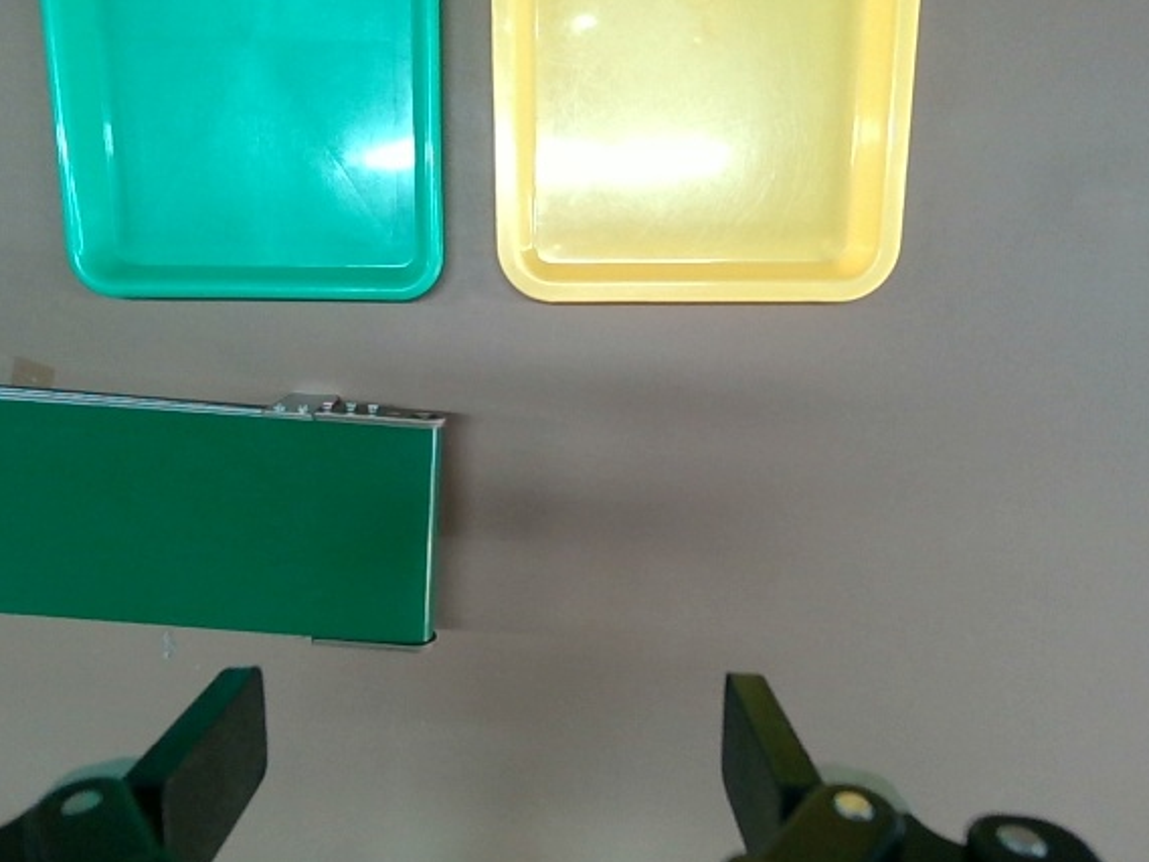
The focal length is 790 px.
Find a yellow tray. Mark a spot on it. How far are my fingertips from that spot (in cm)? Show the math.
Where the fingertips would meet: pixel (501, 692), depth ≈ 16.4 cm
Yellow tray: pixel (702, 75), depth ≈ 51.5 cm
Forward = object depth - fingertip depth = 51.5 - 16.4 = 35.1 cm
Right of the fingertips ≈ 11.0 cm
Down from the fingertips ≈ -27.9 cm
Total distance = √(forward² + right² + down²) = √(35.1² + 11.0² + (-27.9)²) = 46.2 cm
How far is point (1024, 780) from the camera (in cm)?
61.2
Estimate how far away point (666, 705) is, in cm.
60.3
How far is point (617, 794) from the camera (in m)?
0.619
